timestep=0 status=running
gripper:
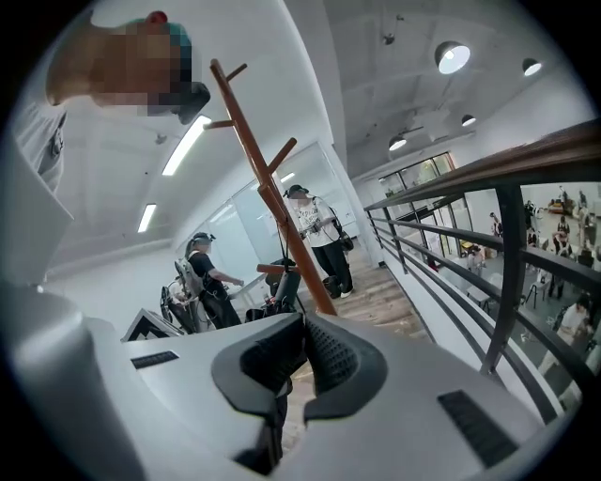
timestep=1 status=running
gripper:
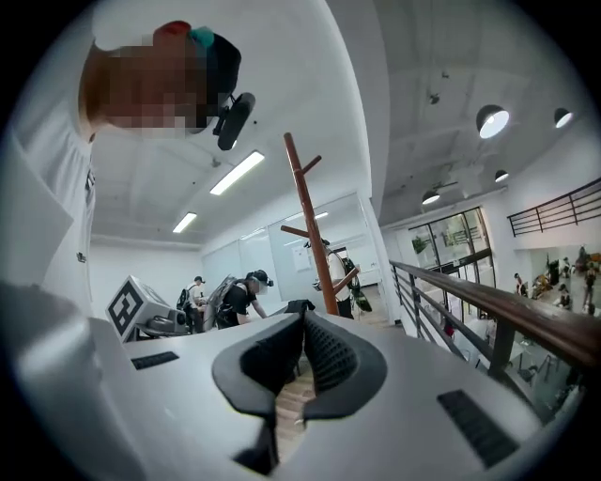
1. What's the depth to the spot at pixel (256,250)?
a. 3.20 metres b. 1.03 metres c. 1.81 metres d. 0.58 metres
a
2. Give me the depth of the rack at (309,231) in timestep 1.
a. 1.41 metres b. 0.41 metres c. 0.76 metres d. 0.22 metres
b
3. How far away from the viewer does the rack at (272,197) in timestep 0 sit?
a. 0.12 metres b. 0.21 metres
b
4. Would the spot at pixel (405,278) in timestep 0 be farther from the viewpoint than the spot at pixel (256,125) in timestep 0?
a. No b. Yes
a
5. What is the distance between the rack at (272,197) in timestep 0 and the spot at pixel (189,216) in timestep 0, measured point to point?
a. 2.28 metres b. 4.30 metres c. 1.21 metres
b
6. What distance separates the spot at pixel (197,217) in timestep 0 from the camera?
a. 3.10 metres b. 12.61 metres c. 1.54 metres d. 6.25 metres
a
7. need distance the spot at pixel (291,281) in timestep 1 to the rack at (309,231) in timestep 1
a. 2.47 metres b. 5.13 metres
a
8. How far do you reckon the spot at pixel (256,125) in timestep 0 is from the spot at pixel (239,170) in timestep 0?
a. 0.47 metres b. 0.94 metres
b
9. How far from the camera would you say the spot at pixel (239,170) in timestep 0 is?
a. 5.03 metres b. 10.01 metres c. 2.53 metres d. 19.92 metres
c
